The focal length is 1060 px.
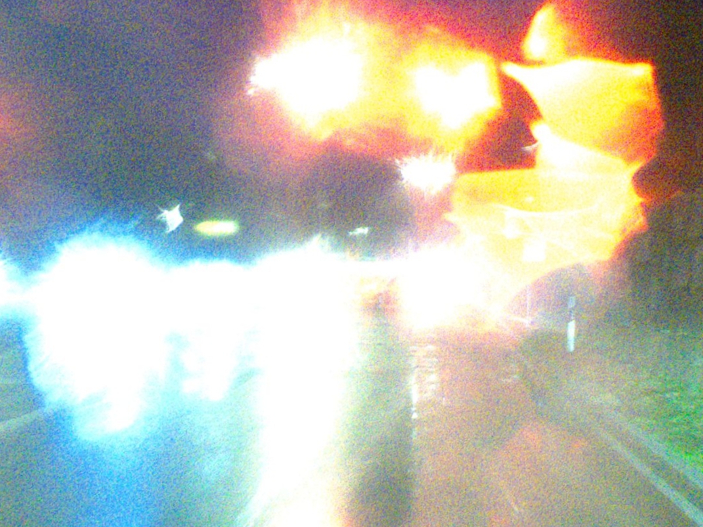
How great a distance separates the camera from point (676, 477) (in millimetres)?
8381

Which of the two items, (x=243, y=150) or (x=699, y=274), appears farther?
(x=243, y=150)

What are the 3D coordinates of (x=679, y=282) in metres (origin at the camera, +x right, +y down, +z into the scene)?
(4.29, 0.24, 13.58)

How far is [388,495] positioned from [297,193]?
104ft

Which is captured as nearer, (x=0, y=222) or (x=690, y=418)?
(x=690, y=418)

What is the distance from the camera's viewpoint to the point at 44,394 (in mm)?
13100

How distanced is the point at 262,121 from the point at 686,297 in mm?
26945

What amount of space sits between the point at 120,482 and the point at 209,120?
31.4 meters

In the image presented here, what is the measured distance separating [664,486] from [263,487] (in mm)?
3015

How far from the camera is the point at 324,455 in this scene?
8965mm

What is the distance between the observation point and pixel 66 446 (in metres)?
9.24

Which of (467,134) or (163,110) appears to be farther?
(163,110)

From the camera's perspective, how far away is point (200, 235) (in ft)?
126

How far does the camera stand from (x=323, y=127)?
93.3 ft

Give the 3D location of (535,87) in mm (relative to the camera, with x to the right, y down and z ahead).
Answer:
(4928, -4504, 28181)

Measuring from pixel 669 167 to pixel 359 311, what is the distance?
13.5 meters

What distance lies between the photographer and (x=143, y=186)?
1500 inches

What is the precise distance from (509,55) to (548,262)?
539 cm

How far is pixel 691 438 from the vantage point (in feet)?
30.6

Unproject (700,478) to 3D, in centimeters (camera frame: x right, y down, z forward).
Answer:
(272, 161, 806)

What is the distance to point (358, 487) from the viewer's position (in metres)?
7.74

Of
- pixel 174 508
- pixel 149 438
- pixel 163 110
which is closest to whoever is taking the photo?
pixel 174 508

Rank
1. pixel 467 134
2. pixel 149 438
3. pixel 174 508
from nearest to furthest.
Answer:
pixel 174 508 < pixel 149 438 < pixel 467 134
